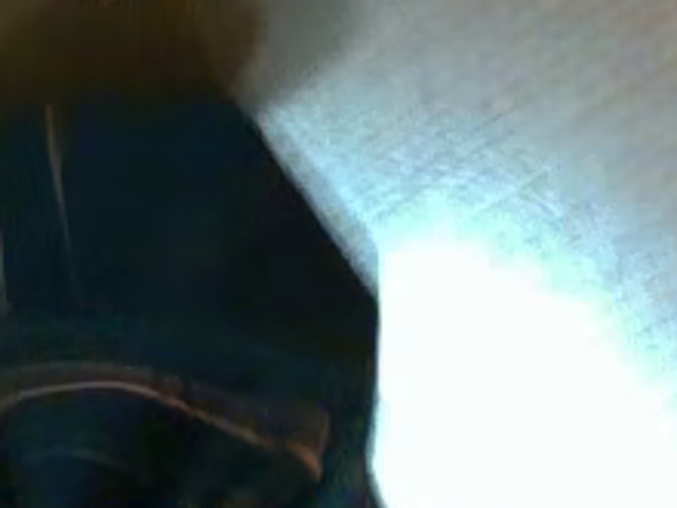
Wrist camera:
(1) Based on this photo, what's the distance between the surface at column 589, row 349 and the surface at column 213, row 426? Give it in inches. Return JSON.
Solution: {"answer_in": 3.0}
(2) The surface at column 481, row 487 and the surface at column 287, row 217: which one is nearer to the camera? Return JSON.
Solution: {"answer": "surface at column 287, row 217"}
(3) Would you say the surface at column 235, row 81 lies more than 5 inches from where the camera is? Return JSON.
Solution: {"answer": true}
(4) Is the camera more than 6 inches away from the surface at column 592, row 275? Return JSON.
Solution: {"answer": true}
